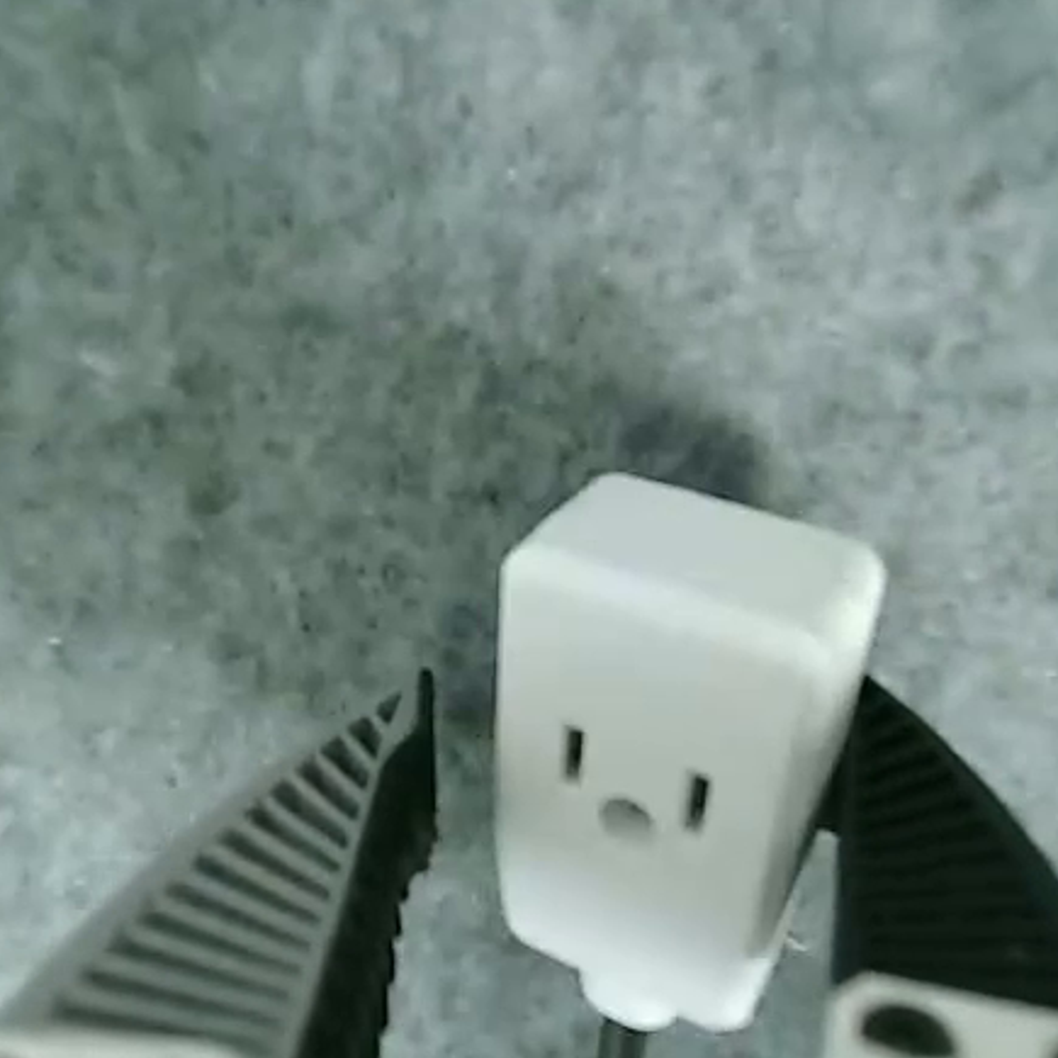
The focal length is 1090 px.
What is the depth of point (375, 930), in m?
0.098
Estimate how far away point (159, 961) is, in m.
0.083
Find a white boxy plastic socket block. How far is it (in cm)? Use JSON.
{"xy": [687, 631], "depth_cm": 8.9}
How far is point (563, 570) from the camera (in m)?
0.093
